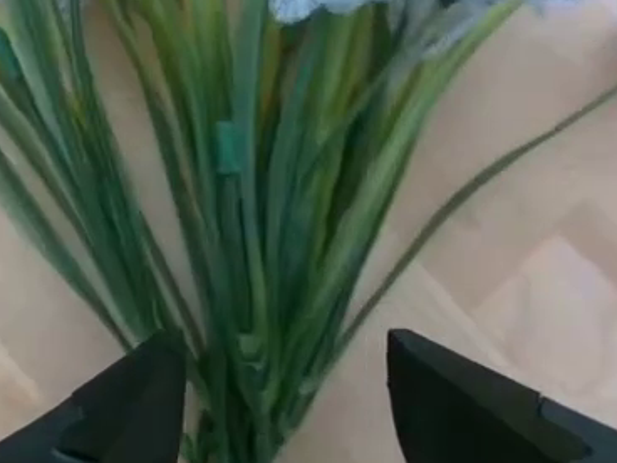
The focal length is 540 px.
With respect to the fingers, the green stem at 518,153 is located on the right.
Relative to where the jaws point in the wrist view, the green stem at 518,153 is 0.03 metres up.
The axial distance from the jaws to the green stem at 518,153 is 0.05 metres.
